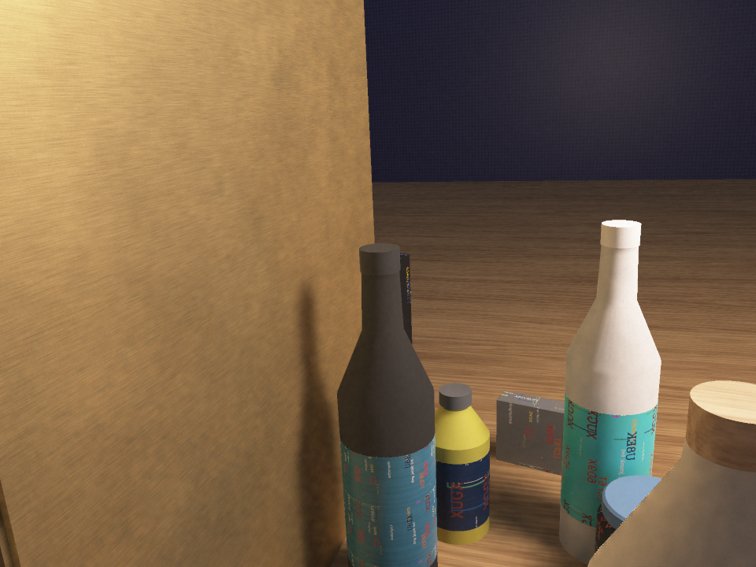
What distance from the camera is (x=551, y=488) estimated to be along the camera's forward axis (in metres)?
0.684

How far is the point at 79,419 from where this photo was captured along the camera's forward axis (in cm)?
27.9

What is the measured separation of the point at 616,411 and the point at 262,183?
0.334 metres

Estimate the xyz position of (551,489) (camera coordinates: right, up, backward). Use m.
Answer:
(0.184, -0.218, -0.682)

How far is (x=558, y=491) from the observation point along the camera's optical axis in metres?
0.679

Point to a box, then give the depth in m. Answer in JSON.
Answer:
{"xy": [530, 431], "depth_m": 0.710}

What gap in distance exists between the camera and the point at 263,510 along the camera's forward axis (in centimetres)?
45.1

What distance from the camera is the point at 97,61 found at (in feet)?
0.917

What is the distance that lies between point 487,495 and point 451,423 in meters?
0.085

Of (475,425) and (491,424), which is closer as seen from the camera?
(475,425)

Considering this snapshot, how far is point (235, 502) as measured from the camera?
1.355 ft

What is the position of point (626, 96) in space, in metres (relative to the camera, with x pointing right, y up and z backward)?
(1.085, 0.817, -2.809)

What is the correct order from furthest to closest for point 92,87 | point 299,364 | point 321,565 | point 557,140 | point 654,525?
point 557,140 > point 321,565 > point 299,364 > point 92,87 > point 654,525

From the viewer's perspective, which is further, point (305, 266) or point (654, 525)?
point (305, 266)

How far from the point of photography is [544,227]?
1976mm

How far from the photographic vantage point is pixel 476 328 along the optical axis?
1.157 metres

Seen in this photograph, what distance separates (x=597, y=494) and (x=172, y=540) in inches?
14.26

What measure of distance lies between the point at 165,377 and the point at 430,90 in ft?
9.416
